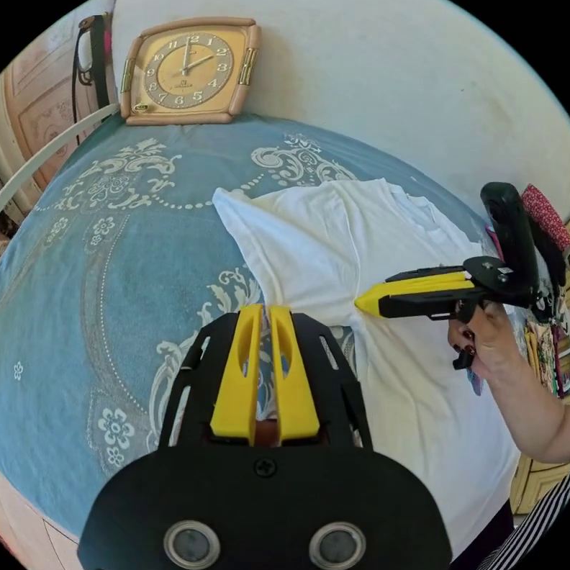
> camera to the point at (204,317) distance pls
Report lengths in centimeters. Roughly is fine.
About 18 centimeters
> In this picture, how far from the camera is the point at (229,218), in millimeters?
About 255 millimeters
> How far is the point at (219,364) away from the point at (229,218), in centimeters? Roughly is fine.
About 22 centimeters
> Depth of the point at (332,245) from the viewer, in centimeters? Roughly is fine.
About 27 centimeters
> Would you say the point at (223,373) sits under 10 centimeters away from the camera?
Yep
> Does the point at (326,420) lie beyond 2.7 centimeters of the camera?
Yep
